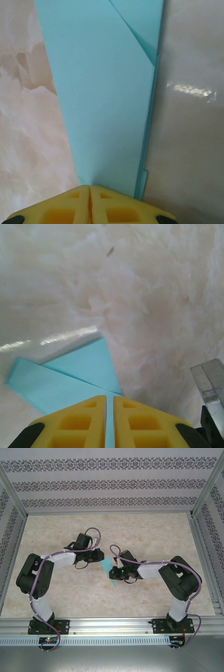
* **Up/down (gripper camera) from the gripper's centerline to the paper plane at (100, 99):** up
* **the paper plane at (100, 99) L-R distance from jaws (m; count right as positive):** 0.004
